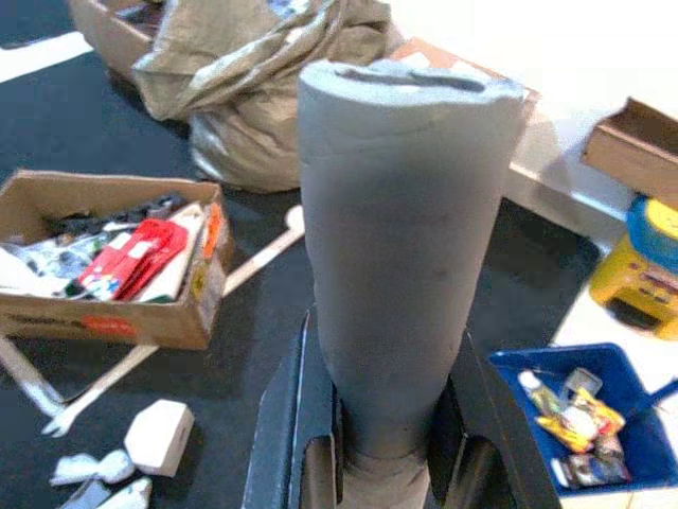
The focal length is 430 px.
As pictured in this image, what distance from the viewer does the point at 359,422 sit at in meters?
0.07

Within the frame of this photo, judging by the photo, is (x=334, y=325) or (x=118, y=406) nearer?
(x=334, y=325)

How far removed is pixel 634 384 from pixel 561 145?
0.56m

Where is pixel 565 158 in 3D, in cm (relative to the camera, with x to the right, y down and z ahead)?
(55.4, -22.6, 105.0)

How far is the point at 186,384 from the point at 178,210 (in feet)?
1.22

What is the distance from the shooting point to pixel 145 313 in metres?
0.78

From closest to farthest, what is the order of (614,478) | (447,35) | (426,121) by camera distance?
(426,121) → (614,478) → (447,35)

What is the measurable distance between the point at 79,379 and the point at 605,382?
1028 mm

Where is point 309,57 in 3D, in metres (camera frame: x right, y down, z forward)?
(-0.064, -0.434, 0.968)

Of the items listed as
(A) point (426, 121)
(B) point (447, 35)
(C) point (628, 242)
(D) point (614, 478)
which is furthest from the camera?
(B) point (447, 35)

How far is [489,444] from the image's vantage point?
0.213 ft

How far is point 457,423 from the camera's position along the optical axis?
0.07 metres

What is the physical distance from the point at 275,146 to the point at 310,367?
3.350 ft

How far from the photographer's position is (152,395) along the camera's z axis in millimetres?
835

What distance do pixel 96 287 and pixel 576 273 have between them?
1074 mm

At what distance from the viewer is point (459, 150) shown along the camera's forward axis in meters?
0.06

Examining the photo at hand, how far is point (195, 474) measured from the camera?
2.456 ft

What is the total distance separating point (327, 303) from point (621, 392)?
0.94m

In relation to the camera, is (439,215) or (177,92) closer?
(439,215)

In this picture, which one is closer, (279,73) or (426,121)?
(426,121)

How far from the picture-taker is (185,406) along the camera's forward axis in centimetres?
76.2

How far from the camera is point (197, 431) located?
31.30 inches

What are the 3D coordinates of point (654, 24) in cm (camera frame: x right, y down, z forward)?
(59.3, -42.4, 81.0)
